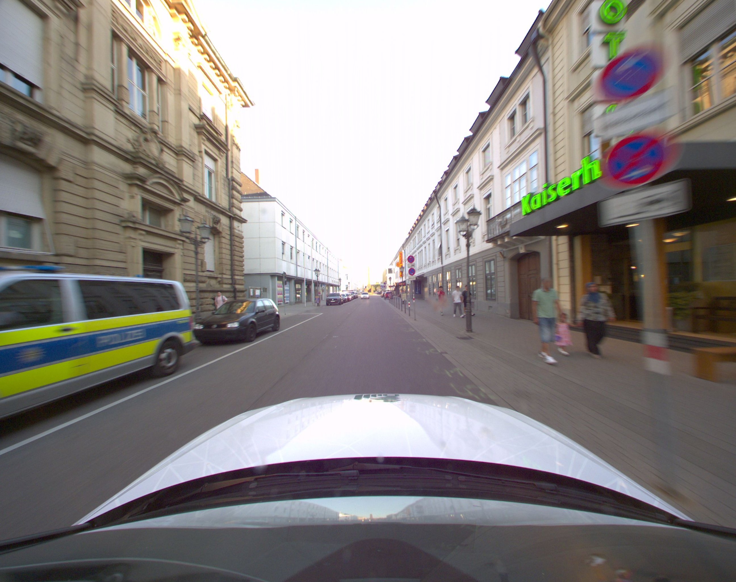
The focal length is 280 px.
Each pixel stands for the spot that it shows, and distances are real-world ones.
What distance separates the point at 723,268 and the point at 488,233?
343 inches

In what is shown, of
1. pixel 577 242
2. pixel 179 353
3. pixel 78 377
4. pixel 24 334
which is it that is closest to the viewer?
pixel 24 334

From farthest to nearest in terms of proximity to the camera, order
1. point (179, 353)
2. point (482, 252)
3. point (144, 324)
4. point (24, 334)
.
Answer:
1. point (482, 252)
2. point (179, 353)
3. point (144, 324)
4. point (24, 334)

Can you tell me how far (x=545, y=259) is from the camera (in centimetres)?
1121

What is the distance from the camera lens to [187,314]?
20.2 feet

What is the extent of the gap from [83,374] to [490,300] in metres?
16.9

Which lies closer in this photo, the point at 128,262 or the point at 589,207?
the point at 589,207

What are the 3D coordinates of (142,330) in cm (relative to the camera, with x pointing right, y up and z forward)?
(-403, -71, 480)

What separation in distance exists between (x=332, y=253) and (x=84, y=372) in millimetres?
66926

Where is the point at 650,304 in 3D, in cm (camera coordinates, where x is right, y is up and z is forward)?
(714, -38, 708)

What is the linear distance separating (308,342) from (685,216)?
11.0 meters

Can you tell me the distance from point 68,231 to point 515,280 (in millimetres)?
18532

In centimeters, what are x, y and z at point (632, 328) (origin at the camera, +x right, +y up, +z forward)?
(715, -106, 759)

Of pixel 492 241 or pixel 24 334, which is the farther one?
pixel 492 241

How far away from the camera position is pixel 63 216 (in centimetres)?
943

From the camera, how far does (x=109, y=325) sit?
14.1 feet

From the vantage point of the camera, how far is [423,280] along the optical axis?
48.5 metres

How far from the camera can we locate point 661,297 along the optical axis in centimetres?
701

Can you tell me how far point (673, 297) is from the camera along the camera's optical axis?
7.18 meters

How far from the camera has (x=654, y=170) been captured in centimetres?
208

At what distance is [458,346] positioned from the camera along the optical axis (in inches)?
303

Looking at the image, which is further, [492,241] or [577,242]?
[492,241]

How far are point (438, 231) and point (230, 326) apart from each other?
24.5 m
